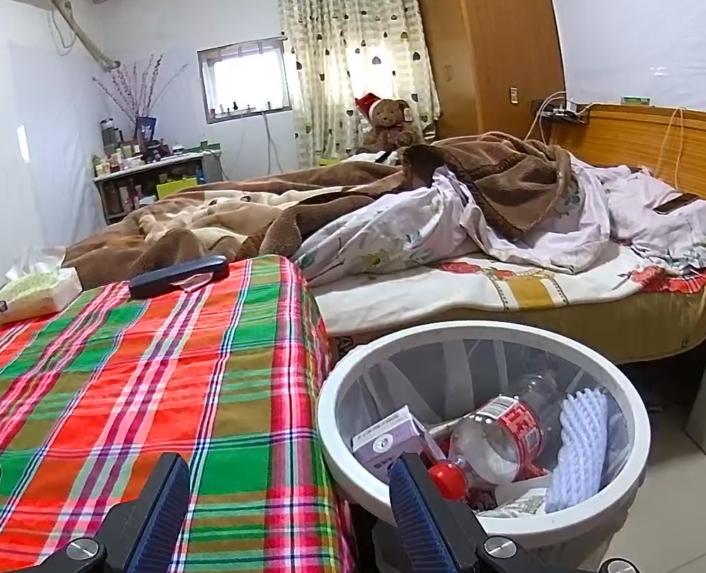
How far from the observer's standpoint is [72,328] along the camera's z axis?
47.9cm

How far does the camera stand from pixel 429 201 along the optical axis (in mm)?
937

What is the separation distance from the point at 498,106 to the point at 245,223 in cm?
160.9

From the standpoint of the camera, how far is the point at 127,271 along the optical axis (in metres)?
0.73

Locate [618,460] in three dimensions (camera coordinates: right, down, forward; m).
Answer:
(0.185, 0.106, 0.239)

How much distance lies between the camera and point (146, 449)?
25.7 centimetres

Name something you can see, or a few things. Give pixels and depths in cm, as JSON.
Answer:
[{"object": "white round trash bin", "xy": [630, 396], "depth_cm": 26.3}, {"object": "small white box", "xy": [392, 435], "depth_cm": 27.9}]

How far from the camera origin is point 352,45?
8.285 ft

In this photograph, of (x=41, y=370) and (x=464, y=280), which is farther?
(x=464, y=280)

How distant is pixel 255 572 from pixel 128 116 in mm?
3008

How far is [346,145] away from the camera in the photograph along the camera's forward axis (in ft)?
8.99

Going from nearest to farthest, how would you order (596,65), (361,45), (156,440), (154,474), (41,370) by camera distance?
1. (154,474)
2. (156,440)
3. (41,370)
4. (596,65)
5. (361,45)

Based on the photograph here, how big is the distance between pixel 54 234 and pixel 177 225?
119.4 cm

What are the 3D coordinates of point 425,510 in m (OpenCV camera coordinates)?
(0.018, 0.049, 0.088)

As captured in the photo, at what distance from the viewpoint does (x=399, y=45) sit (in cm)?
251.6

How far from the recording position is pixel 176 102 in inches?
100.59

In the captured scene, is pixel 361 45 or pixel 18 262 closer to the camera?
pixel 18 262

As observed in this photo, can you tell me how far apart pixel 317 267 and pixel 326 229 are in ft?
0.27
